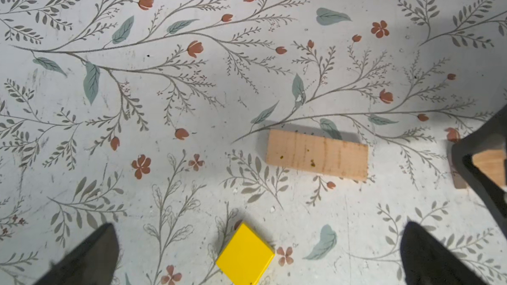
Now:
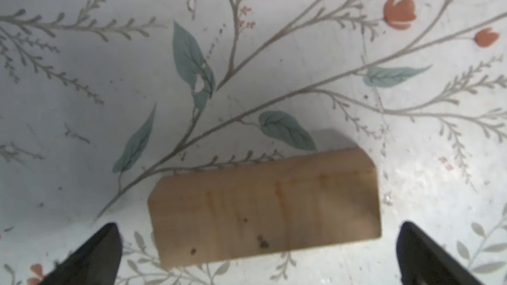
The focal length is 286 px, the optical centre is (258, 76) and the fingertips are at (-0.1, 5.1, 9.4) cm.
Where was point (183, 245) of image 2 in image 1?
[278, 153]
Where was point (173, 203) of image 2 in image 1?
[280, 133]
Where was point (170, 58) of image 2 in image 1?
[290, 85]
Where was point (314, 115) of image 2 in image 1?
[344, 126]
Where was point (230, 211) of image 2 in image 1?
[302, 144]
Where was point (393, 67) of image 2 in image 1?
[381, 117]
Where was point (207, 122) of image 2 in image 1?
[297, 114]
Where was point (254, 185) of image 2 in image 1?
[315, 136]
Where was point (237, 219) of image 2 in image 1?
[304, 148]
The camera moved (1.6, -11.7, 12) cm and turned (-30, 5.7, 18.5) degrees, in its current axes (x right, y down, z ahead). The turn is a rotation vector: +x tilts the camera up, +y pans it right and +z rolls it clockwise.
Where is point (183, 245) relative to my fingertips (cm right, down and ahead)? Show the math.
Same point in image 1: (278, 153)
Lens distortion: small
With the camera's turn undone = (278, 153) rotated by (30, -5.7, -18.5) degrees = (248, -3)
Parallax in y = -3 − 245 = -248 px
Pixels from centre = -3 − 76 = -79 px
Depth = (focal length × move down − pixels from centre × move ahead) ÷ parallax = (286 × (-11.7) − (-79) × 12) ÷ (-248) = (-3346.2 − (-948)) ÷ (-248) = -2398.2 ÷ (-248) = 9.7 cm
Right of the camera ≈ -2.5 cm
Down from the camera ≈ 5.4 cm
Offset = (right, down, depth) − fingertips = (-2.5, 5.4, 9.7) − (-0.1, 5.1, 9.4) = (-2.4, 0.3, 0.3) cm
If I closed now, would that point be between the fingertips? maybe
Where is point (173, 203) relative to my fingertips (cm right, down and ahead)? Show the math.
Same point in image 1: (280, 133)
Lens distortion: small
With the camera's turn undone = (280, 133) rotated by (30, -5.7, -18.5) degrees = (244, -24)
Parallax in y = -24 − 203 = -227 px
Pixels from centre = -24 − 76 = -100 px
Depth = (focal length × move down − pixels from centre × move ahead) ÷ parallax = (286 × (-11.7) − (-100) × 12) ÷ (-227) = (-3346.2 − (-1200)) ÷ (-227) = -2146.2 ÷ (-227) = 9.5 cm
Right of the camera ≈ -2.8 cm
Down from the camera ≈ 3.9 cm
Offset = (right, down, depth) − fingertips = (-2.8, 3.9, 9.5) − (-0.1, 5.1, 9.4) = (-2.7, -1.2, 0.1) cm
If I closed now, would that point be between the fingertips? maybe
